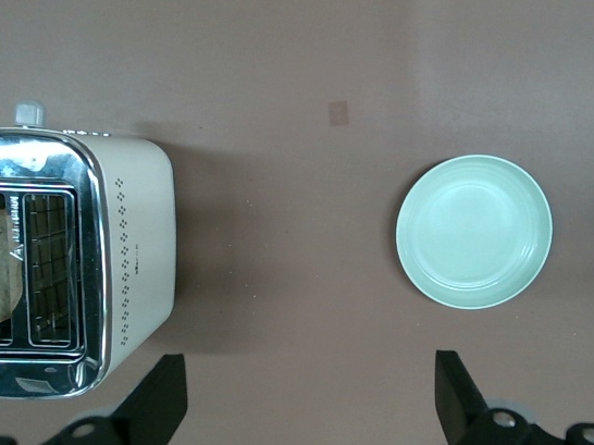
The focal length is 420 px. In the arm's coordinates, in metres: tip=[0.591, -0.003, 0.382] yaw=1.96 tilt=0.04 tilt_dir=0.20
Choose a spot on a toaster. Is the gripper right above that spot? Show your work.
Toaster: at (83, 227)
Where the gripper would land: (334, 213)
Offset right in the image ≈ -0.216 m
Offset up in the image ≈ 0.019 m (measured in the arm's xy plane; from this camera angle, the point appears below the landing spot)
Image right, in the arm's axes = (cos(yaw), sin(yaw)) = (cos(1.96), sin(1.96)) = (-0.379, 0.925)
Image up, in the arm's axes = (-sin(yaw), cos(yaw)) = (-0.925, -0.379)
Move = offset right * image right + offset up * image up = -0.216 * (-0.379, 0.925) + 0.019 * (-0.925, -0.379) = (0.064, -0.207) m
Goal = tip + move = (0.591, -0.003) + (0.064, -0.207) = (0.655, -0.210) m
Length of the move = sqrt(0.064^2 + (-0.207)^2) = 0.217 m
Lined up (within 0.02 m)? 0.217 >= 0.02, so no
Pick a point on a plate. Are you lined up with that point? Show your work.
Plate: at (474, 217)
Where the gripper would land: (334, 213)
Offset right in the image ≈ 0.182 m
Offset up in the image ≈ -0.007 m
Image right, in the arm's axes = (cos(yaw), sin(yaw)) = (cos(1.96), sin(1.96)) = (-0.379, 0.925)
Image up, in the arm's axes = (-sin(yaw), cos(yaw)) = (-0.925, -0.379)
Move = offset right * image right + offset up * image up = 0.182 * (-0.379, 0.925) + (-0.007) * (-0.925, -0.379) = (-0.063, 0.171) m
Goal = tip + move = (0.591, -0.003) + (-0.063, 0.171) = (0.528, 0.168) m
Length of the move = sqrt((-0.063)^2 + 0.171^2) = 0.182 m
Lined up (within 0.02 m)? 0.182 >= 0.02, so no
